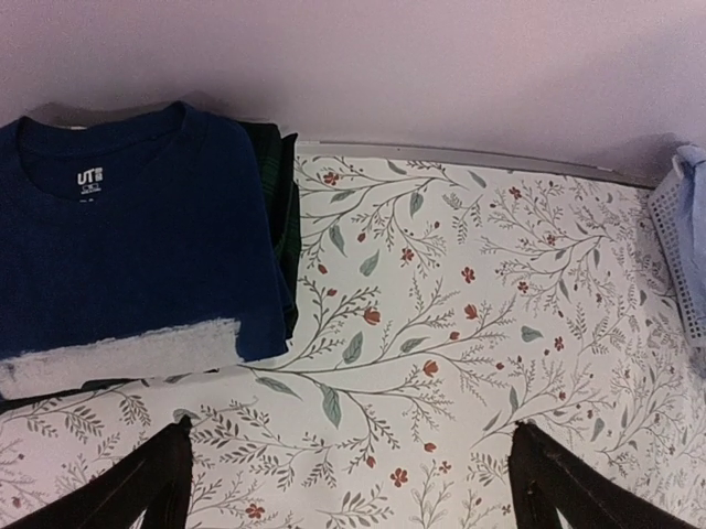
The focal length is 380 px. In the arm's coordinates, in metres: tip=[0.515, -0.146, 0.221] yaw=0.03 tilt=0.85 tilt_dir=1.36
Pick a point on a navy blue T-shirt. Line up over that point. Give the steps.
Navy blue T-shirt: pixel (134, 220)
Where the gripper would land: (284, 415)
Gap right in the image: about -0.116 m
Gap up in the image: about 0.121 m
Image right, in the arm's axes = (cos(yaw), sin(yaw)) = (cos(0.03), sin(0.03)) = (1.000, 0.030)
Image up, in the arm's axes = (-sin(yaw), cos(yaw)) = (-0.030, 1.000)
Move = gap right * image right + gap up * image up = -0.116 * (1.000, 0.030) + 0.121 * (-0.030, 1.000) = (-0.120, 0.118) m
Target = tip + move = (0.515, -0.146) + (-0.120, 0.118) = (0.395, -0.028) m
Distance to move = sqrt((-0.120)^2 + 0.118^2) = 0.168 m
Lined up before the move (within 0.02 m)? 0.168 >= 0.02, so no
